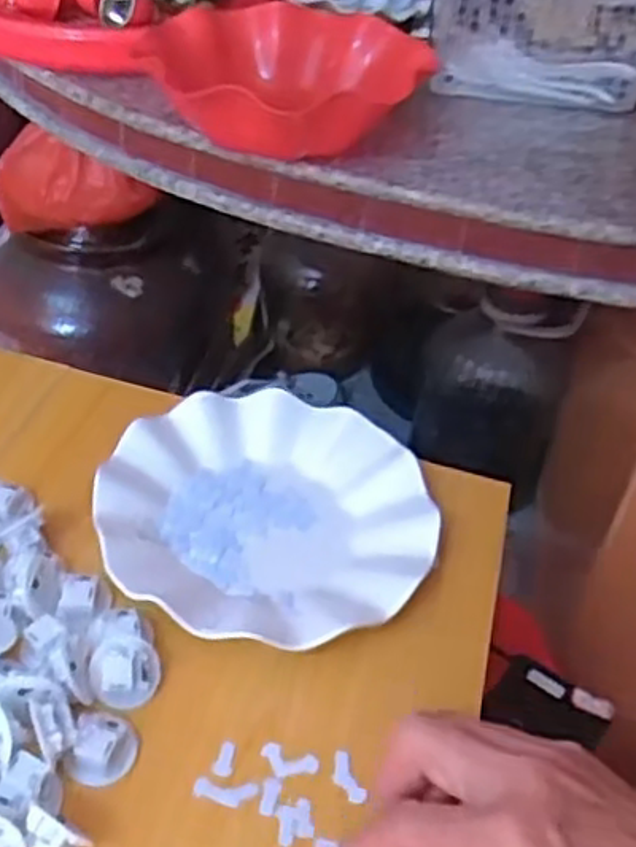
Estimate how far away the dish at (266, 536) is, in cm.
52.3
